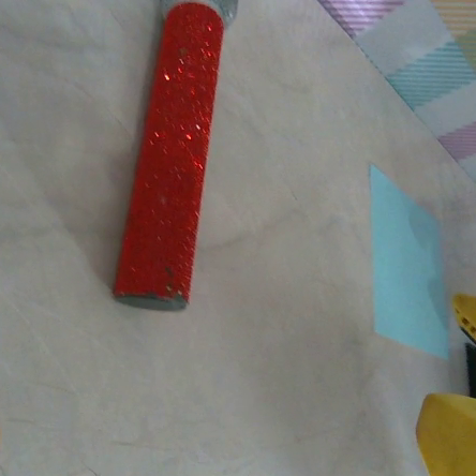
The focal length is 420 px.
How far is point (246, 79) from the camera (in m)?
0.345
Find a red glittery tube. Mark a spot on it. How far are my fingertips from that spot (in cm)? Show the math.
Where the fingertips would meet: at (205, 418), depth ≈ 9.3 cm
Red glittery tube: at (159, 243), depth ≈ 21.1 cm
Ahead = object depth − fingertip depth = 21.1 − 9.3 = 11.8 cm
Right of the fingertips ≈ -2.2 cm
Down from the fingertips ≈ -4.3 cm
Straight-line distance = √(ahead² + right² + down²) = √(11.8² + (-2.2)² + (-4.3)²) = 12.8 cm
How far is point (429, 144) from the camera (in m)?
0.637
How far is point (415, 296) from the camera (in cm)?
49.1
